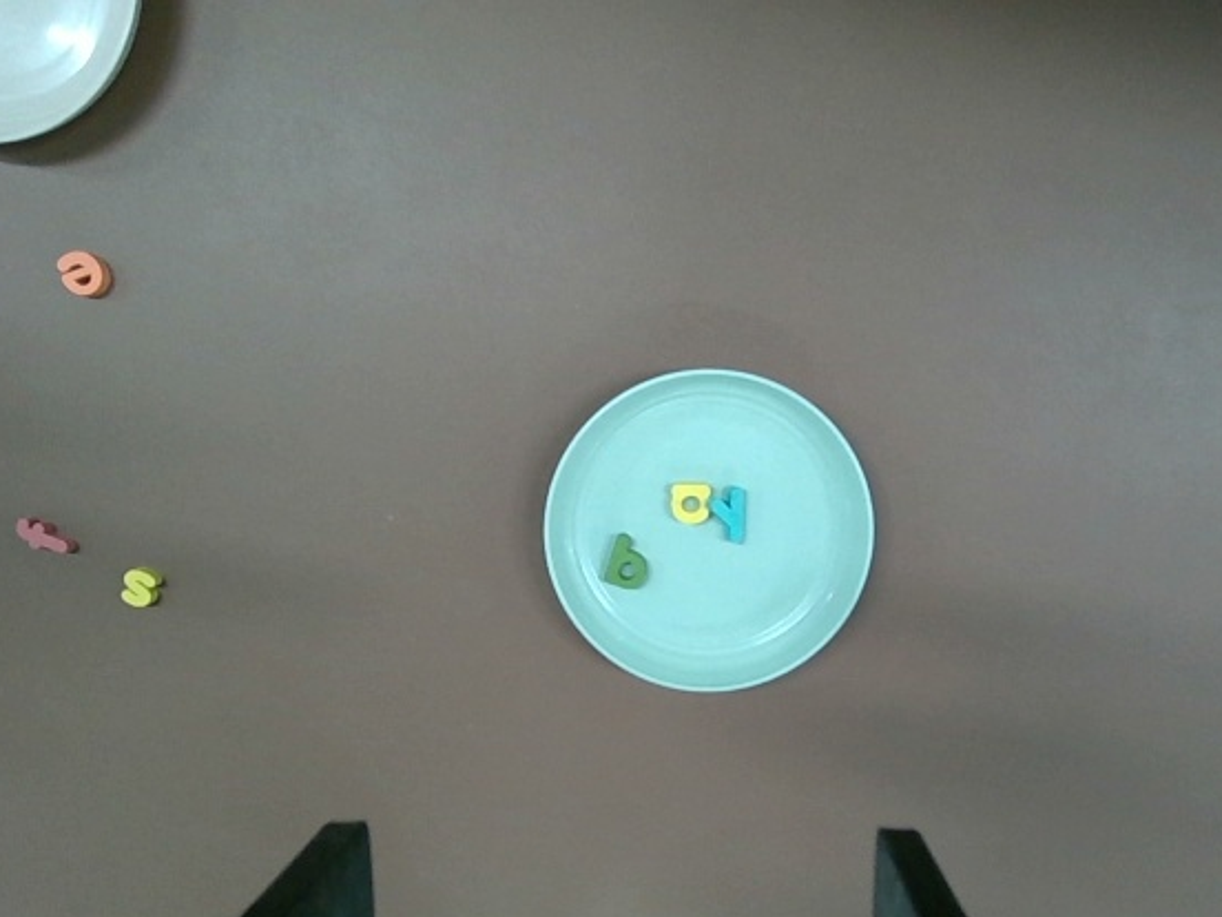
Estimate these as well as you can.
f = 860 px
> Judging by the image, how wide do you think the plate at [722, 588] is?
roughly 19.7 centimeters
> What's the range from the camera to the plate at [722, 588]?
roughly 54.3 centimeters
